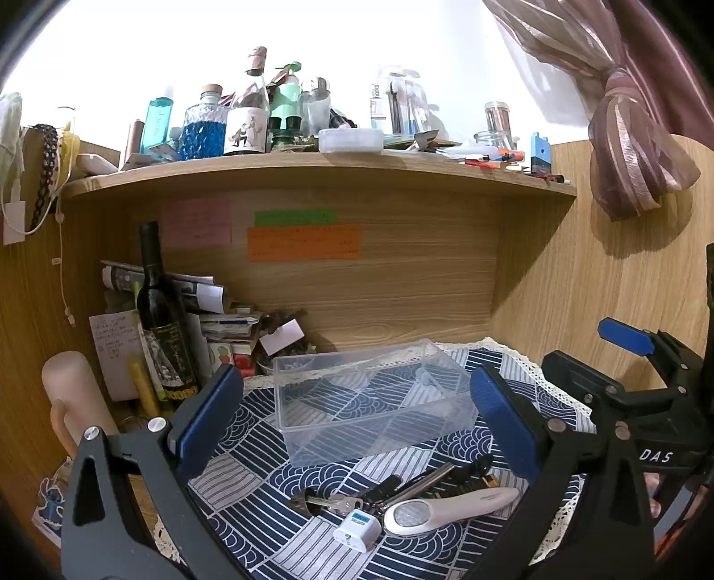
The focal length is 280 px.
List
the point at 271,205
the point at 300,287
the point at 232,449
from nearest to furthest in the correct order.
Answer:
the point at 232,449 → the point at 271,205 → the point at 300,287

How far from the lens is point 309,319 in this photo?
520 millimetres

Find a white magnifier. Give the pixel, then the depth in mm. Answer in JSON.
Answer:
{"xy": [451, 509], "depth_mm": 185}

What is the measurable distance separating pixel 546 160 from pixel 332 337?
0.53 meters

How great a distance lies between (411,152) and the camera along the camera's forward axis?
10.72 inches

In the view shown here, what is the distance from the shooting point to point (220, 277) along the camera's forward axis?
0.46m

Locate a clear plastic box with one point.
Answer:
(371, 402)

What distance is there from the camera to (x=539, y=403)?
356 millimetres

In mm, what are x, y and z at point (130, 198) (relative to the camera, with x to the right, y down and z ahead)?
(-376, -149, 322)

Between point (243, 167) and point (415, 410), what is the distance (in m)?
0.32

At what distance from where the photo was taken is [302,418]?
14.17 inches

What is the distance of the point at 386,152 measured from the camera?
0.872 feet

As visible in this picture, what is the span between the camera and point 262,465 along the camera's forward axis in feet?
0.87

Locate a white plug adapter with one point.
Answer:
[357,531]

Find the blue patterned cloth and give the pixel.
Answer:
(286, 549)

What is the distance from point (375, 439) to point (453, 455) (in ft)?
0.35

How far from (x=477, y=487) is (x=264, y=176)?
44.6 cm

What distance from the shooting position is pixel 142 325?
0.908 feet

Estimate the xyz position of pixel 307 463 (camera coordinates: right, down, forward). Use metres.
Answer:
(-0.058, 0.204, 0.271)

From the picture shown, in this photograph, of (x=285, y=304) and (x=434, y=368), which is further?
(x=285, y=304)

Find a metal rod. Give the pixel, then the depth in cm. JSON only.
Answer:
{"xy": [424, 480], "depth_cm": 24.3}

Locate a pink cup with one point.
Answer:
[74, 397]

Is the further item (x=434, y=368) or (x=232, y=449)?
(x=434, y=368)
